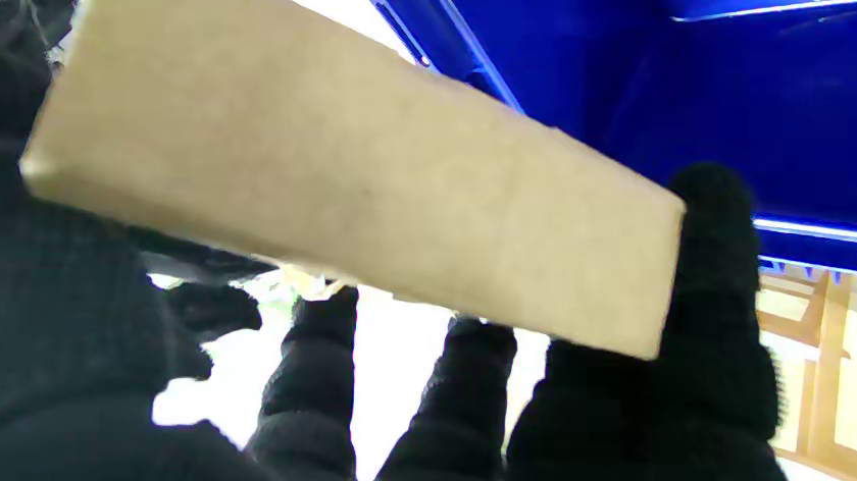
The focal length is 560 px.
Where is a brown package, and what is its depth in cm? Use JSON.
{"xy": [244, 132], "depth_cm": 7.4}
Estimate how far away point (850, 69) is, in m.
0.25
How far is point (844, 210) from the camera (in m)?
0.21
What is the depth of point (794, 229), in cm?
22.0
